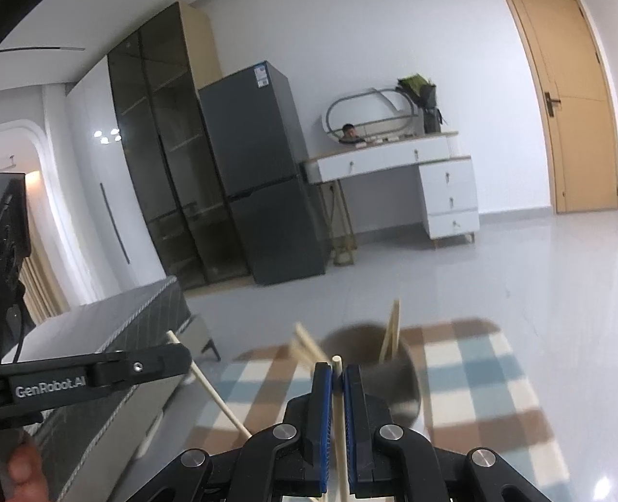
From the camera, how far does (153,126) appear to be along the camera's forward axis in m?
1.840

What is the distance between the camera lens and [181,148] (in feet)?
6.092

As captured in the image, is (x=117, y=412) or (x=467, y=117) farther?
(x=467, y=117)

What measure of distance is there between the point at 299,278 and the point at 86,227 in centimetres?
204.2

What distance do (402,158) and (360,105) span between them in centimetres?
62.7

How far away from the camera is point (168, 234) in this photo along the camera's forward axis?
6.932 ft

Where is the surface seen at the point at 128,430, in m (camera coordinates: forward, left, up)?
(0.688, 0.591, -0.528)

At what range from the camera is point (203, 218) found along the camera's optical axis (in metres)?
2.006

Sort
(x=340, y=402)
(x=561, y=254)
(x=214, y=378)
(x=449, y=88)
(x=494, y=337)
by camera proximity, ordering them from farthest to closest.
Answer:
(x=449, y=88), (x=561, y=254), (x=214, y=378), (x=494, y=337), (x=340, y=402)

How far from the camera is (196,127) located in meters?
1.787

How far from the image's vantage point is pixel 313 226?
1817mm

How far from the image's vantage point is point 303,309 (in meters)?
1.531

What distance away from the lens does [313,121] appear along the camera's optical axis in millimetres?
2061

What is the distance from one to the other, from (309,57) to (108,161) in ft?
5.808

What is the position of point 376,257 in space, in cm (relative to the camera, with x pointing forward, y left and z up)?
(191.9, -43.9, -3.9)

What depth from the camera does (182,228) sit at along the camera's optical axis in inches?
81.41

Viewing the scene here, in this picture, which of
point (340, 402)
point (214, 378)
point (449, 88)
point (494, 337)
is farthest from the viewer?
point (449, 88)

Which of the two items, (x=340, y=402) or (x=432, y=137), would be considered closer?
(x=340, y=402)

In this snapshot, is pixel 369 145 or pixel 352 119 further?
pixel 352 119

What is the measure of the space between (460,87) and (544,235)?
1.206 meters

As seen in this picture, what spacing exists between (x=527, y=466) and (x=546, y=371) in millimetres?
657

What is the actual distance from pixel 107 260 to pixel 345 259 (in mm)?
2178

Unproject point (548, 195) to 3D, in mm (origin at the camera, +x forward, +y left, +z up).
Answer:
(1830, -1912, 542)
